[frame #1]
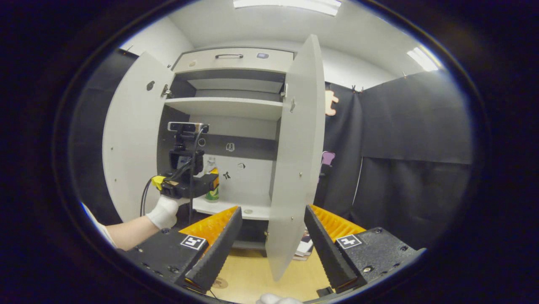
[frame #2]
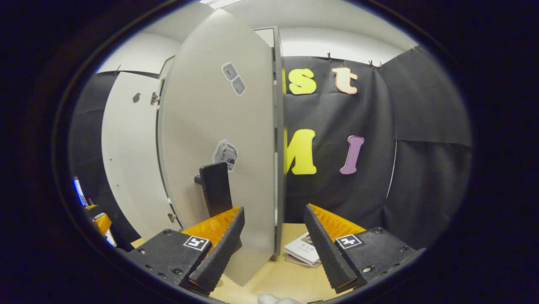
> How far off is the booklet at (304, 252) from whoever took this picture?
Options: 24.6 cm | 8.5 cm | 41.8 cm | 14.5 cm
41.8 cm
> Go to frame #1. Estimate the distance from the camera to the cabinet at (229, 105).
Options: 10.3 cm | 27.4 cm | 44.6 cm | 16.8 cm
44.6 cm
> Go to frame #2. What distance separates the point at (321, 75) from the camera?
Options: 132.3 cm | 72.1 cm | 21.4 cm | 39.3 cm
72.1 cm
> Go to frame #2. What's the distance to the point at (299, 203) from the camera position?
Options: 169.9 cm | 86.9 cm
86.9 cm
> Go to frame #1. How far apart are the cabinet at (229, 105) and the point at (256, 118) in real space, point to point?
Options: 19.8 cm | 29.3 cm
19.8 cm
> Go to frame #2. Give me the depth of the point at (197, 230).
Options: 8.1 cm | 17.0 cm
8.1 cm
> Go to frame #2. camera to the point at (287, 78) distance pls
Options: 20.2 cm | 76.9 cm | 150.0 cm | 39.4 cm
76.9 cm
